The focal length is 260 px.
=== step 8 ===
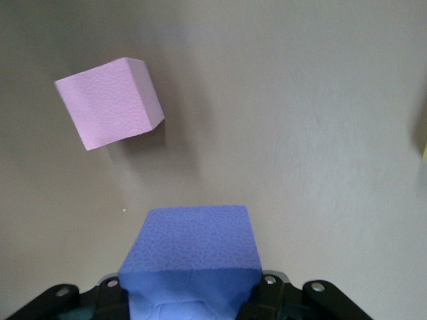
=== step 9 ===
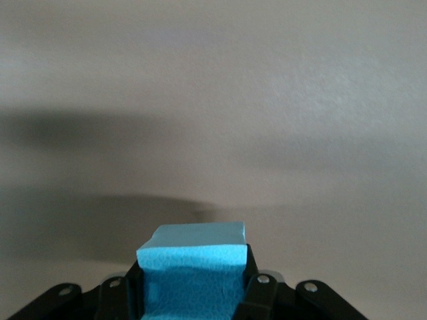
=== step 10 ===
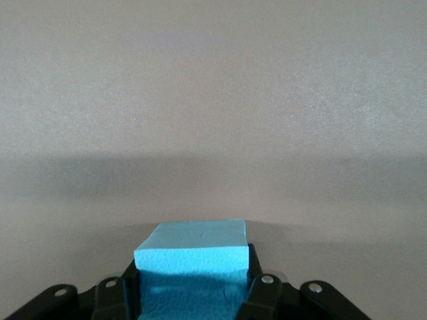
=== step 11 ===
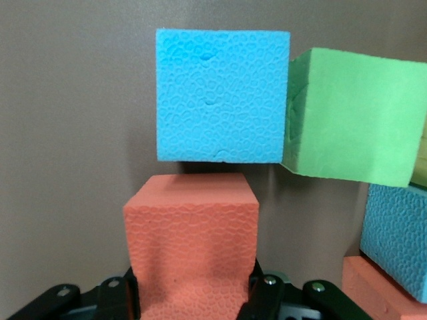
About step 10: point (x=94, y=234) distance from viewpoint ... 19.0 cm.
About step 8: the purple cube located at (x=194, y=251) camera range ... 11.4 cm.
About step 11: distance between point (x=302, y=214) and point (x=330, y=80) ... 11.0 cm.
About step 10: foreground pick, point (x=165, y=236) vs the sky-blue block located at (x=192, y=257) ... The sky-blue block located at (x=192, y=257).
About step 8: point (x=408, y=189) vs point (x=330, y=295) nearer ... Point (x=330, y=295).
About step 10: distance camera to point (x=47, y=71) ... 18.2 cm.
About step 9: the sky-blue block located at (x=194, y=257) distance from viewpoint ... 12.4 cm.
